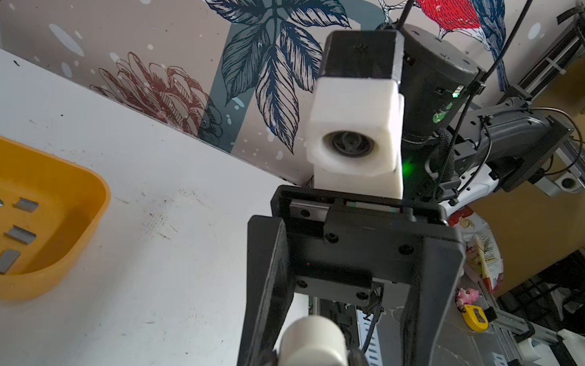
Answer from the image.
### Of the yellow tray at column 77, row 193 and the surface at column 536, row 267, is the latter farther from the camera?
Yes

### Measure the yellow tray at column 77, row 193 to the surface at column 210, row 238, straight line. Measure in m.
The distance is about 0.192 meters.

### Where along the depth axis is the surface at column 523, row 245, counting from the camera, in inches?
Depth: 40.0 inches.

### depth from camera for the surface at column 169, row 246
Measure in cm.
Maybe 46.3 centimeters.

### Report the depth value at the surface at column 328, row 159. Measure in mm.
It's 128 millimeters away.

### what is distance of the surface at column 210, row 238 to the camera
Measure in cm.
Approximately 50.6 centimeters.

